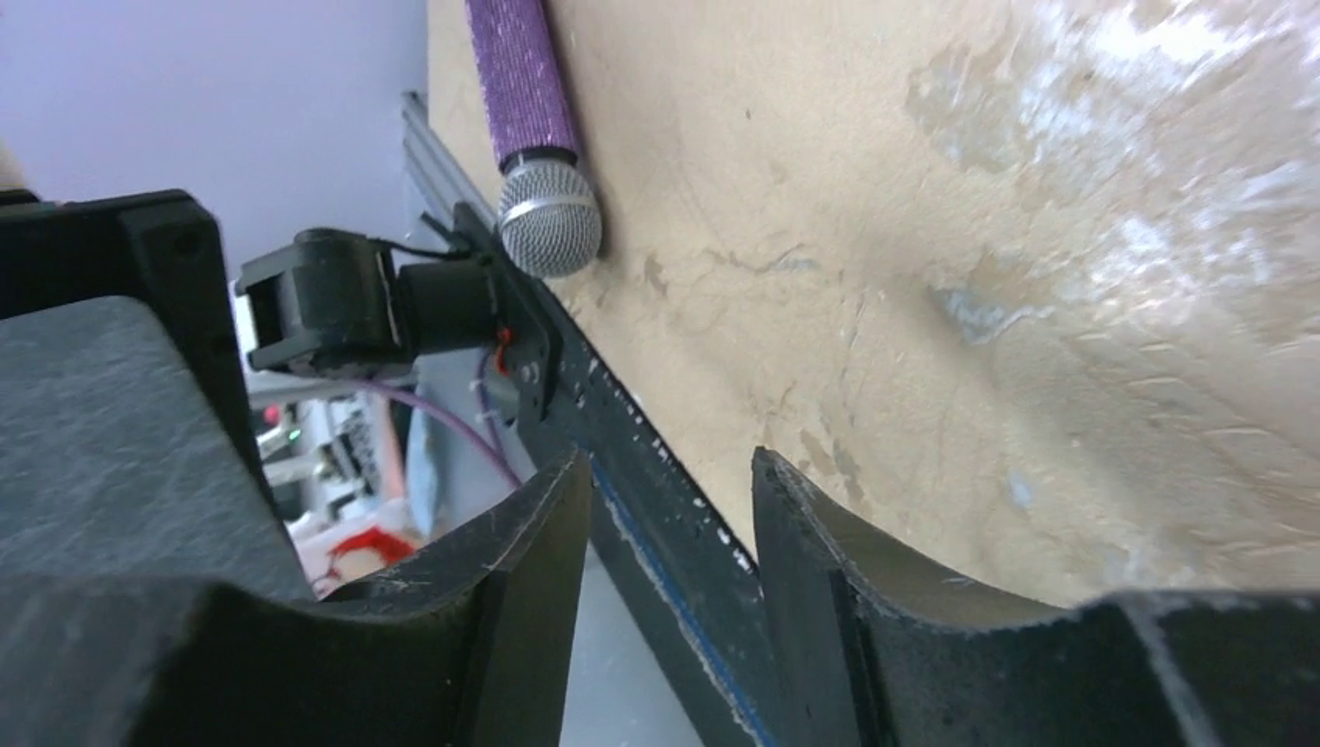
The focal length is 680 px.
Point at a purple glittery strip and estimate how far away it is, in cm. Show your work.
Position in the image: (530, 120)
Endpoints: (481, 85), (557, 68)
Span in the image = √((557 − 481)² + (85 − 68)²) = 78 px
True span ≈ 4.1 cm
Depth = focal length × true span / span in the image = 680 × 4.1 / 78 = 35.7 cm
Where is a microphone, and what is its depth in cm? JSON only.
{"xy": [547, 226], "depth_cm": 31.5}
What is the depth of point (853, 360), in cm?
21.3
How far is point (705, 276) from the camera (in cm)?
27.5
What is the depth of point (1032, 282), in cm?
15.9
